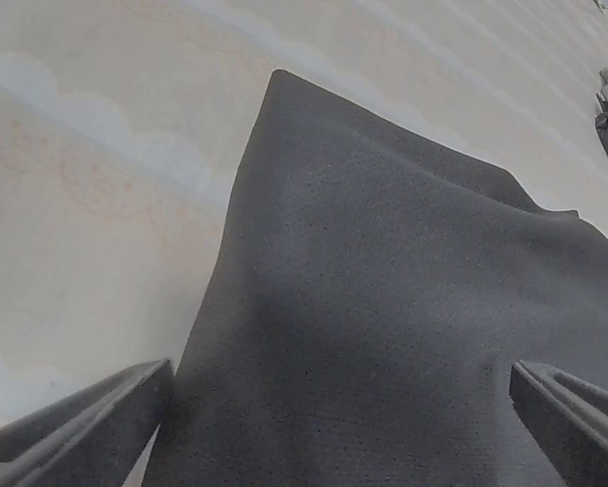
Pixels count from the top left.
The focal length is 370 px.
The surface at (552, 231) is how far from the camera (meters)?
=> The depth is 0.173 m.
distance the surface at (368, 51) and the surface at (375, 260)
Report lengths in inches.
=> Just about 4.6 in.
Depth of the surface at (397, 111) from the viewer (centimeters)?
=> Roughly 16.6 cm.
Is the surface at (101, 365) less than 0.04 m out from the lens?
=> nope
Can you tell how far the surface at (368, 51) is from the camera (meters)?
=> Its depth is about 0.172 m.
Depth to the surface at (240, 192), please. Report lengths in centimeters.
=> Looks like 11.8 cm.
